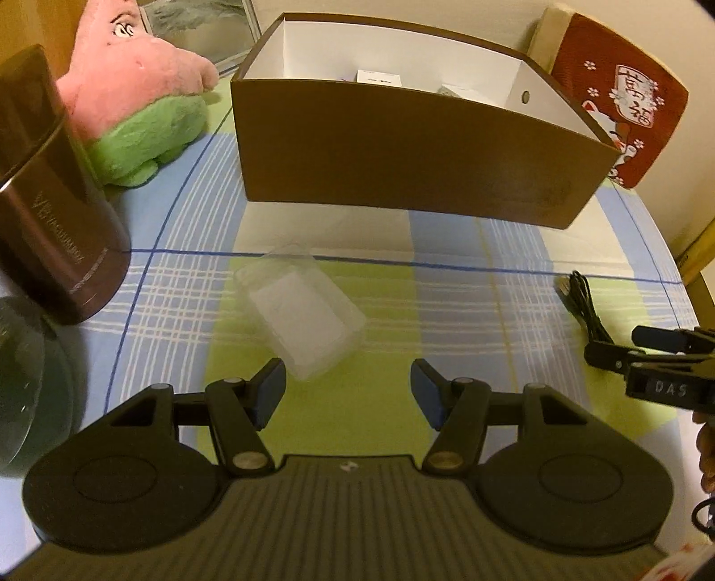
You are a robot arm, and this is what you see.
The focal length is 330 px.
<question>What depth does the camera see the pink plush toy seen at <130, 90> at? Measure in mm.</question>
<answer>Around 198 mm.</answer>
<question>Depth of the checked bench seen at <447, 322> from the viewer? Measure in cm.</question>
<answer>Around 23.8 cm.</answer>
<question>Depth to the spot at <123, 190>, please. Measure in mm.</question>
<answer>Around 276 mm.</answer>
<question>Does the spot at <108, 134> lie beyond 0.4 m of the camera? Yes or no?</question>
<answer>No.</answer>
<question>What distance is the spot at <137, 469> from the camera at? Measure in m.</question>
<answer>Around 0.050 m.</answer>
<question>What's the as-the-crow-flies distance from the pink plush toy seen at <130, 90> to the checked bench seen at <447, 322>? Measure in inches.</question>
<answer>Around 12.7 in.</answer>
